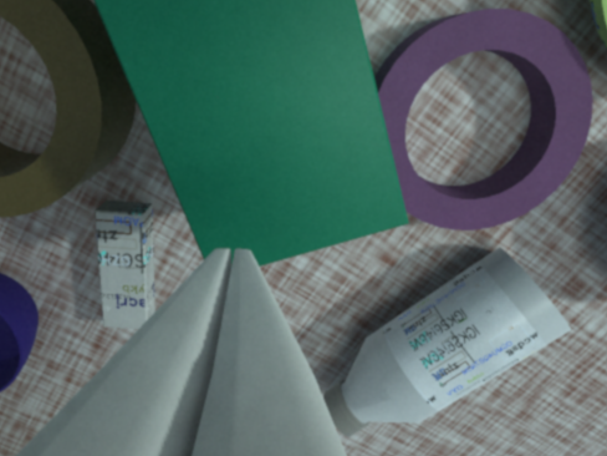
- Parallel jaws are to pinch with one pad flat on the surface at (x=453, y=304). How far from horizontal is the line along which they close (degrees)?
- 17 deg
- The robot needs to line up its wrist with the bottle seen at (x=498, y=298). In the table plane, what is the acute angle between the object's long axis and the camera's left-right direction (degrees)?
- 40 deg
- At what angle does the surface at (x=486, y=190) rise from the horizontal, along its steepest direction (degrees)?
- 89 deg
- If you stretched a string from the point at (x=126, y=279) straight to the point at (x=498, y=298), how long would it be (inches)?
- 8.2 inches
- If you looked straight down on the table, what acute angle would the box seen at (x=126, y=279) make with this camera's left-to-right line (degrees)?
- 85 deg
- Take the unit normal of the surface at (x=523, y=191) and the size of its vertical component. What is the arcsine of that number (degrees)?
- 90 deg
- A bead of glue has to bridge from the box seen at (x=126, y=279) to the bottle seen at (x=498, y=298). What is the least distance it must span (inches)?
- 4.6 inches
